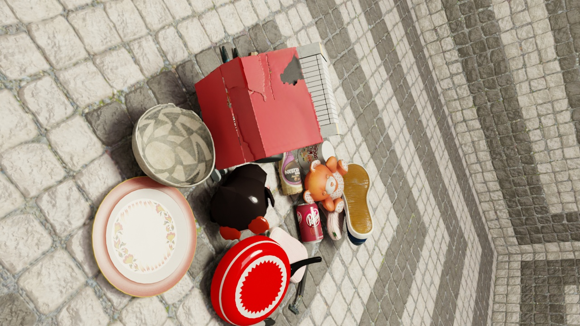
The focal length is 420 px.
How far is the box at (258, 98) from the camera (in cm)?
87.3
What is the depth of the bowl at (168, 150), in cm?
84.4
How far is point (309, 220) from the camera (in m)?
1.18
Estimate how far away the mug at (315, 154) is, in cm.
129.6
